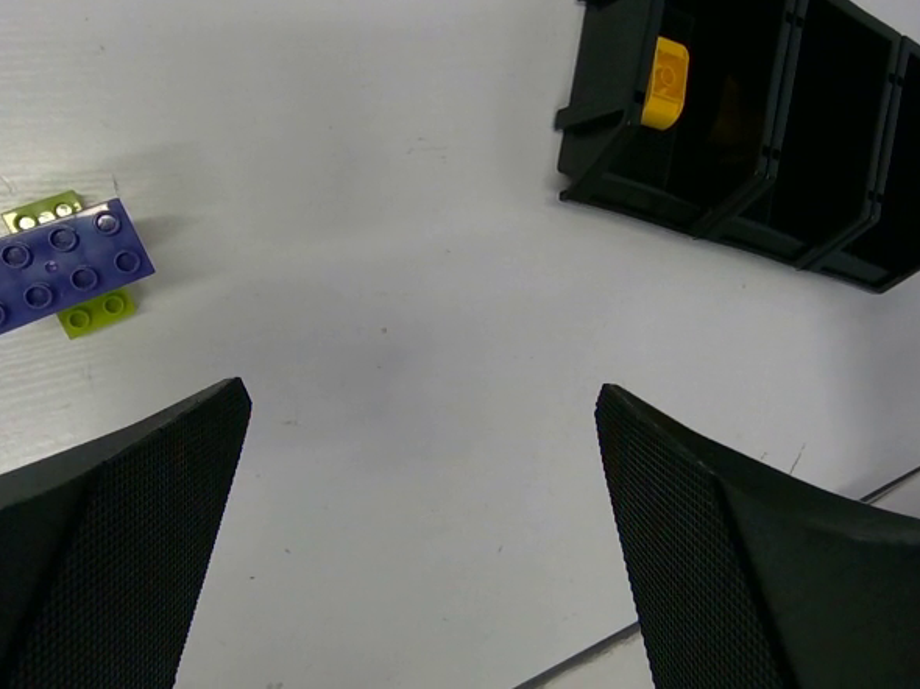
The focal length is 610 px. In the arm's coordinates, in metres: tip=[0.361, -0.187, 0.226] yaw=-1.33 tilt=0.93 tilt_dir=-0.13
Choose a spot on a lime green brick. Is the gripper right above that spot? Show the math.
Lime green brick: at (111, 307)
Spot straight below the gripper: (268, 334)
Error right in the picture ≈ -0.078 m
Error up in the picture ≈ 0.015 m
Picture right, in the arm's axes = (cos(yaw), sin(yaw)) = (cos(-1.33), sin(-1.33)) = (0.238, -0.971)
Picture up, in the arm's axes = (-sin(yaw), cos(yaw)) = (0.971, 0.238)
Move = error right × picture right + error up × picture up = -0.078 × (0.238, -0.971) + 0.015 × (0.971, 0.238) = (-0.004, 0.079) m
Target = tip + move = (0.361, -0.187) + (-0.004, 0.079) = (0.357, -0.108) m
Length of the move = √((-0.004)² + 0.079²) = 0.079 m
Lined up (within 0.02 m)? 0.079 ≥ 0.02, so no
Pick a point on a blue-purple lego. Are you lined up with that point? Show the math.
Blue-purple lego: at (25, 276)
Spot straight below the gripper: (268, 334)
Error right in the picture ≈ -0.101 m
Error up in the picture ≈ 0.028 m
Picture right, in the arm's axes = (cos(yaw), sin(yaw)) = (cos(-1.33), sin(-1.33)) = (0.238, -0.971)
Picture up, in the arm's axes = (-sin(yaw), cos(yaw)) = (0.971, 0.238)
Move = error right × picture right + error up × picture up = -0.101 × (0.238, -0.971) + 0.028 × (0.971, 0.238) = (0.003, 0.105) m
Target = tip + move = (0.361, -0.187) + (0.003, 0.105) = (0.364, -0.082) m
Length of the move = √(0.003² + 0.105²) = 0.105 m
Lined up (within 0.02 m)? 0.105 ≥ 0.02, so no
